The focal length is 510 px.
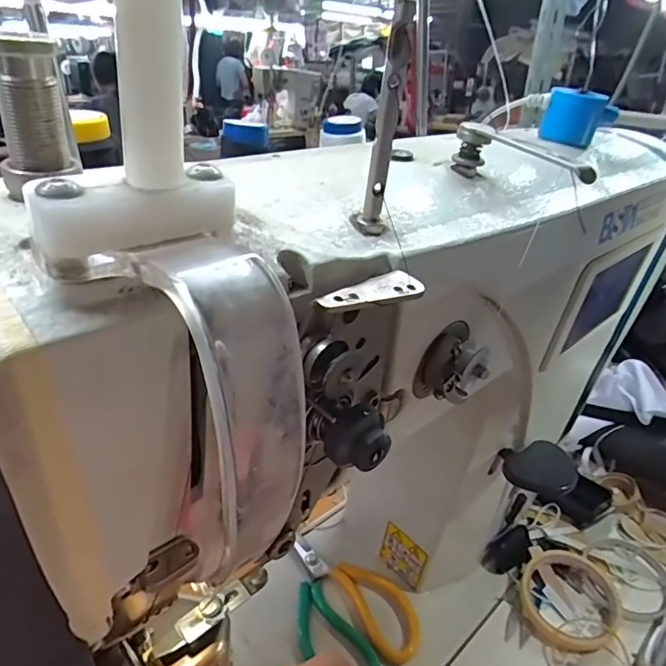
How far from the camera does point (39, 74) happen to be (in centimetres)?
13.5

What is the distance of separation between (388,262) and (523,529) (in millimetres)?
482

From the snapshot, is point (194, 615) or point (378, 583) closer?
point (194, 615)

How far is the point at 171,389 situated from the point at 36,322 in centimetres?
3.8

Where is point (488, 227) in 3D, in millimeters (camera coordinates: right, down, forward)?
(66, -45, 219)

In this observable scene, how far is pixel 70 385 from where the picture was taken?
0.387 ft

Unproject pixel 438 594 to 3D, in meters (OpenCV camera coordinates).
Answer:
(0.102, 0.252, 0.496)

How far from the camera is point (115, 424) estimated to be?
13.2cm

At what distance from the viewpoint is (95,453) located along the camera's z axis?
5.14 inches

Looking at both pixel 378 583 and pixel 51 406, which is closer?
pixel 51 406

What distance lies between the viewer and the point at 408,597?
49.6 centimetres

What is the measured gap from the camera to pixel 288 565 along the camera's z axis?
51.4 centimetres

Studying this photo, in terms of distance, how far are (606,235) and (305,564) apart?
401 mm

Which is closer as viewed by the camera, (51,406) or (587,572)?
(51,406)

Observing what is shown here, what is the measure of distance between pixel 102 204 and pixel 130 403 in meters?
0.05

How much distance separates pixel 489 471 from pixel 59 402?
38.2 cm

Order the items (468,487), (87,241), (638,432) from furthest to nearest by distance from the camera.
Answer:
(638,432) > (468,487) > (87,241)

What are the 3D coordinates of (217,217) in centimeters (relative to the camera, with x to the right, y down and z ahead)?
(-3.0, -3.0, 13.3)

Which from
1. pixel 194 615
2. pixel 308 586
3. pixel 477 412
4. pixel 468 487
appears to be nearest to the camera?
pixel 194 615

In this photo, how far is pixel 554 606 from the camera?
0.50 meters

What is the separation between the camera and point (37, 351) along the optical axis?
0.362 feet

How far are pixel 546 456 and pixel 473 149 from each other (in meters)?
0.26

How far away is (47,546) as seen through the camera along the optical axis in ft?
0.43
